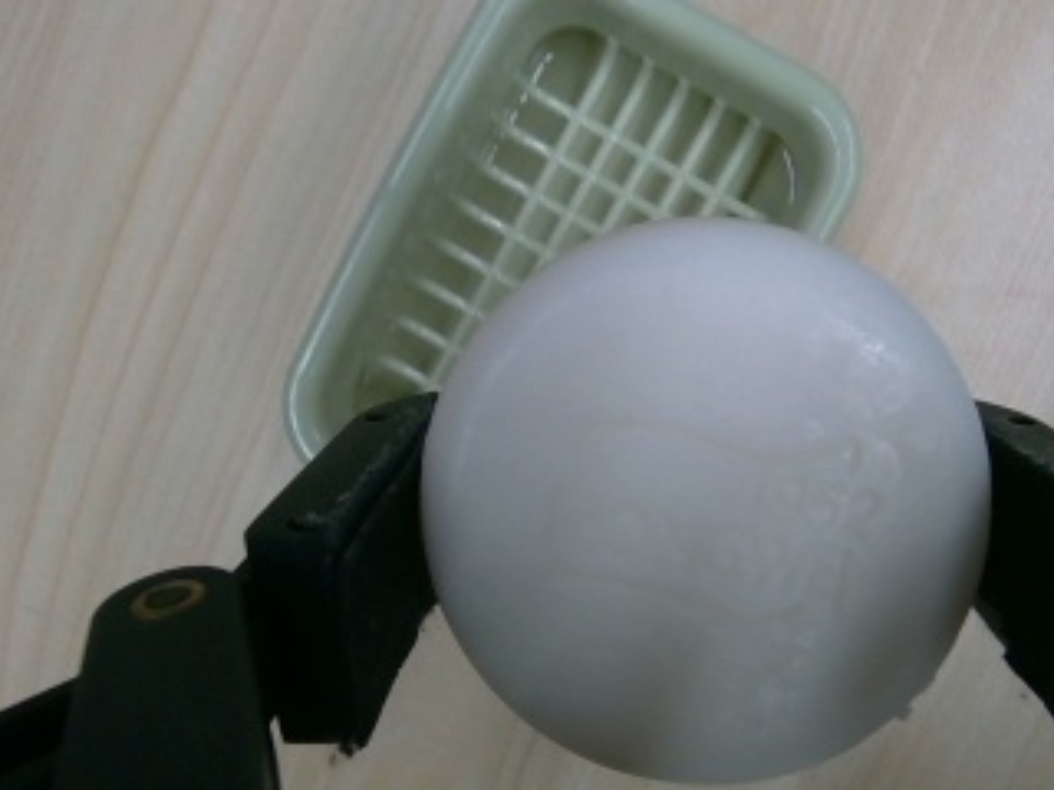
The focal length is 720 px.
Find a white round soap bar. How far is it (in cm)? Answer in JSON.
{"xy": [706, 469], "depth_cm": 7.1}
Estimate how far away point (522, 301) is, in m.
0.077
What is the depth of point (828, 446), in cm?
7.2
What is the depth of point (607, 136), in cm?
16.4
